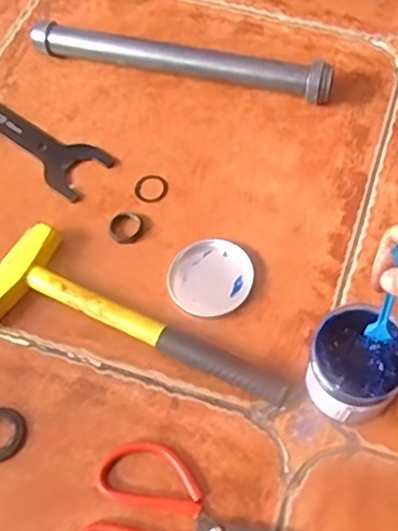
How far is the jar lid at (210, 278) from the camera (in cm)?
61.4
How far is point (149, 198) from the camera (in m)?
0.667
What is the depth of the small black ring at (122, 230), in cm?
64.0
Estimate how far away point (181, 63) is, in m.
0.702
